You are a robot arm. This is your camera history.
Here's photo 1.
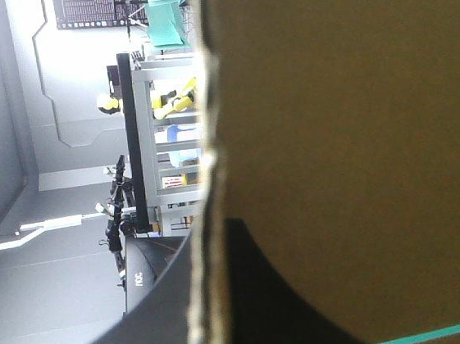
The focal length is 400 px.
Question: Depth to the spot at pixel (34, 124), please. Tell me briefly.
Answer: The depth is 17.2 feet.

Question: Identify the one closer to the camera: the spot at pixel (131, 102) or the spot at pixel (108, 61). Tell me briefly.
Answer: The spot at pixel (131, 102), by the look of it.

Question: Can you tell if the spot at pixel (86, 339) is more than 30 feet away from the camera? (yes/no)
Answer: no

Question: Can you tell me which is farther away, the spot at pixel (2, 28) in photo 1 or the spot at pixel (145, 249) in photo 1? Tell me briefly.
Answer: Farther: the spot at pixel (2, 28) in photo 1

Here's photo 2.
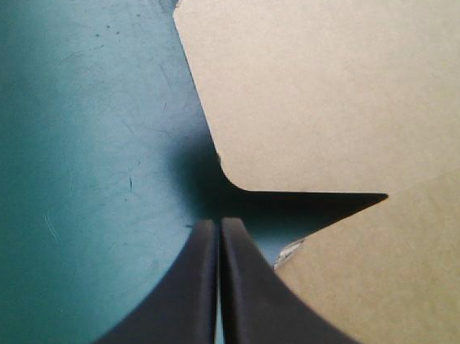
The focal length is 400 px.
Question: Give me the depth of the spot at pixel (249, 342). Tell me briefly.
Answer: Depth: 0.2 feet.

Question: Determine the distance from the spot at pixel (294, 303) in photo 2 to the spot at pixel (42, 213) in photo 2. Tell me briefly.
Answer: It's about 0.7 feet.

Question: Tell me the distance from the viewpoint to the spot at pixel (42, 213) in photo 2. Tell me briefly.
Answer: I'd estimate 0.8 feet.

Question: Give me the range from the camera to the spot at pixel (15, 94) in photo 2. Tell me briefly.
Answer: 0.9 feet or so.

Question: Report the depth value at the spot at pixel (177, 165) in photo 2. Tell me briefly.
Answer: The spot at pixel (177, 165) in photo 2 sits about 0.9 feet away.

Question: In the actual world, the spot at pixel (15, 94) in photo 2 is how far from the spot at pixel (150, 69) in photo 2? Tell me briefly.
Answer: Just about 0.3 feet.

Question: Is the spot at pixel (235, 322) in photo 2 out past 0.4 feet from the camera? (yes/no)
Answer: no

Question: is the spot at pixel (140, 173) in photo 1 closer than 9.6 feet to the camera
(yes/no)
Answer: yes

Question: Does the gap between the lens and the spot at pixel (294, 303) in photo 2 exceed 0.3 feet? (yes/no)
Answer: no

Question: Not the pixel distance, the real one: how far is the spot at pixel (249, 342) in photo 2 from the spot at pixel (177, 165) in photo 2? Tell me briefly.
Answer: The distance is about 0.8 feet.

